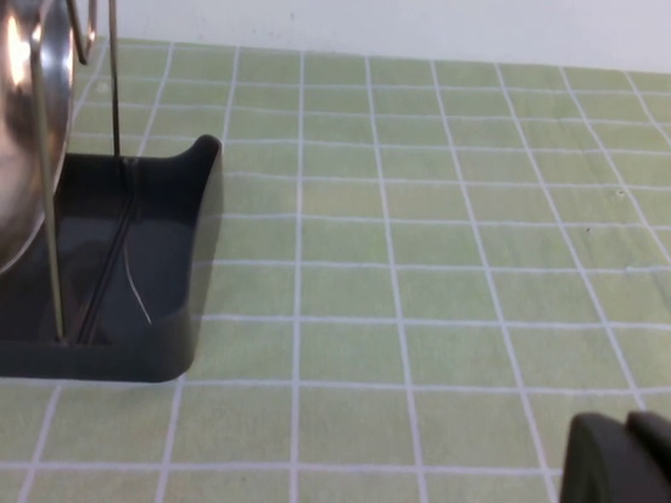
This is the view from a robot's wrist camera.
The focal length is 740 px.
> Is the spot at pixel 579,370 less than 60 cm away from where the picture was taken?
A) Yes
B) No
A
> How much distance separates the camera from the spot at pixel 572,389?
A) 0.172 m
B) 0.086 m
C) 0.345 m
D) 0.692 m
C
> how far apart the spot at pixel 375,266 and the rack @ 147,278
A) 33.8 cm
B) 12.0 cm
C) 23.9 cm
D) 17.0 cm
B
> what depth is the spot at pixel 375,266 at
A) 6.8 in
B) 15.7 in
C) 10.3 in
B
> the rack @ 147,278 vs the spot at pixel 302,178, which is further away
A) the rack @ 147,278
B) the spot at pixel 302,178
B
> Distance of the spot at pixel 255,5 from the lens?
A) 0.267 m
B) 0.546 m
B
